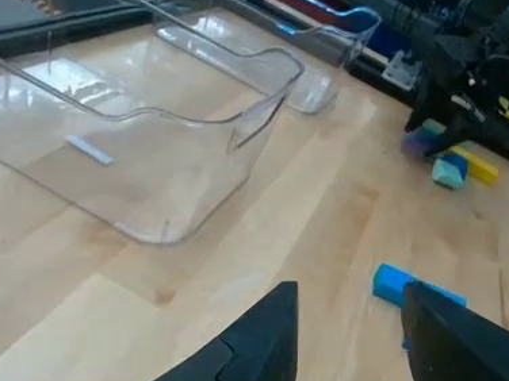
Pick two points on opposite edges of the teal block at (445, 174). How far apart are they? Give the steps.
Actual size ≈ 4.1 cm
Edge pixels: (433, 167), (464, 184)
Size in the image = √((464 − 433)² + (184 − 167)²) = 35 px
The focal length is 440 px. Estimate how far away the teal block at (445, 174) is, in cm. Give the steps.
Depth = focal length × actual size ÷ size in the image = 440 × 4.1 ÷ 35 = 51.5 cm
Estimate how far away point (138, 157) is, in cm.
35.1
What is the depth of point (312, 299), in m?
0.313
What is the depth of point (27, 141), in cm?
31.9
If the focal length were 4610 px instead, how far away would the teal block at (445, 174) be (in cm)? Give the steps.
Depth = focal length × actual size ÷ size in the image = 4610 × 4.1 ÷ 35 = 540.0 cm
